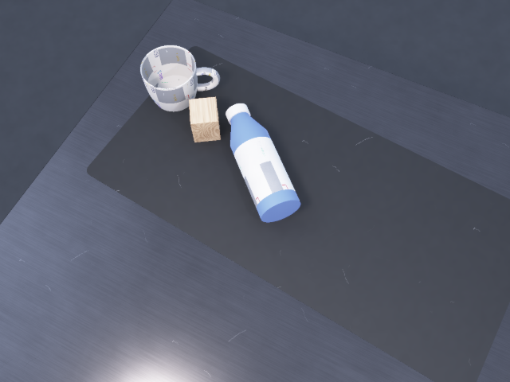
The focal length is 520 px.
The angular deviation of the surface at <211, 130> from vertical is 0 degrees.
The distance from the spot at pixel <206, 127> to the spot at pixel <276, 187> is 12.9 cm.
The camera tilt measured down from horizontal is 64 degrees.
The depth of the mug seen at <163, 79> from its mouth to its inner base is 5.4 cm.
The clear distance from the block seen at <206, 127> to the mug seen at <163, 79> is 1.4 cm.
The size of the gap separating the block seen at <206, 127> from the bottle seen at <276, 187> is 1.0 cm.
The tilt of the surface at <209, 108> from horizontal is 0 degrees.
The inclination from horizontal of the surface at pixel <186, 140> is 0 degrees.
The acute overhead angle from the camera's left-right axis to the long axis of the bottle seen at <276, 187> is 69 degrees.
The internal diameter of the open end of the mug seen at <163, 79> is 6.9 cm.
